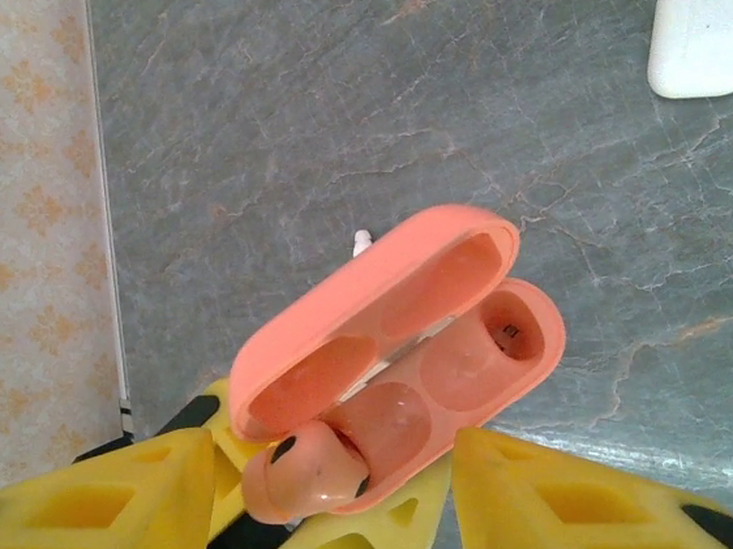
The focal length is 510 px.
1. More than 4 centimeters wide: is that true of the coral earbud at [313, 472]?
no
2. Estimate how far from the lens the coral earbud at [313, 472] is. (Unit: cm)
It's roughly 9.4 centimeters from the lens.
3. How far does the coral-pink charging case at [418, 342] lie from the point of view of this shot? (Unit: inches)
It's about 3.8 inches away.
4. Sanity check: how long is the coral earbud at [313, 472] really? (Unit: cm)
That's around 2.3 centimeters.
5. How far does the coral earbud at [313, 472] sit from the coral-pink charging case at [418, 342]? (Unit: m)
That's roughly 0.031 meters.
